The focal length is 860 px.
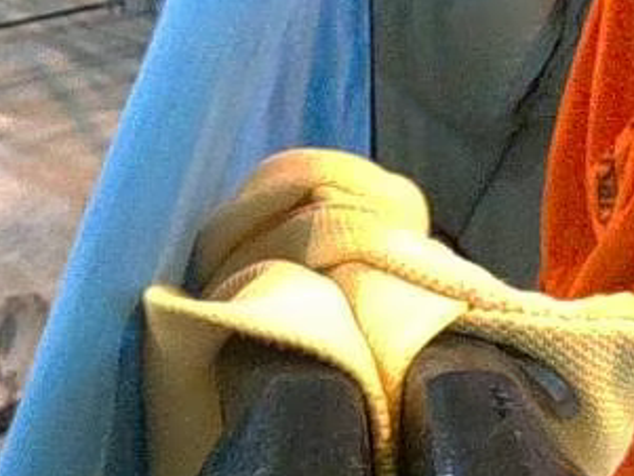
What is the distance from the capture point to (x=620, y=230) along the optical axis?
55.9cm

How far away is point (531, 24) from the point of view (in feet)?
2.789

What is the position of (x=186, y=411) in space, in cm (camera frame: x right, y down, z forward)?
(-1.4, 1.8, 8.8)

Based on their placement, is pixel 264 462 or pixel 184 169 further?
pixel 184 169

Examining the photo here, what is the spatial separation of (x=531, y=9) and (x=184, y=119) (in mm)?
798

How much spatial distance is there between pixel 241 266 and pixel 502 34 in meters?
0.811

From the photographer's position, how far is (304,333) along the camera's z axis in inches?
3.08

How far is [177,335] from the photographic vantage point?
0.286 feet

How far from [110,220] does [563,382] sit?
0.055m

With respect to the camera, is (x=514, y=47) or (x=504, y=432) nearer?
(x=504, y=432)

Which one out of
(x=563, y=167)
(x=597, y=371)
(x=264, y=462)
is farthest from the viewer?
(x=563, y=167)

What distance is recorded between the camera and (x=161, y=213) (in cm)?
10.5

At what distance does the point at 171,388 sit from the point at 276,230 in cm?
2.9

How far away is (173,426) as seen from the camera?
0.089 meters

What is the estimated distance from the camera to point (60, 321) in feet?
0.312

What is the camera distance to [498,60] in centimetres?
87.7

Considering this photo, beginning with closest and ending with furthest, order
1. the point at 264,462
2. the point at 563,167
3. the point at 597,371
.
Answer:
the point at 264,462, the point at 597,371, the point at 563,167

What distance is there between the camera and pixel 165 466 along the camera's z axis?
0.296ft

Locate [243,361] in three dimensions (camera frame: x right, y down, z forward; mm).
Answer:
(-7, 12, 81)

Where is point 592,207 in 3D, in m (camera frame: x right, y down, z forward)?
(0.203, -0.022, 0.631)

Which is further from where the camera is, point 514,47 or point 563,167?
point 514,47

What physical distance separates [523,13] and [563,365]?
824 mm
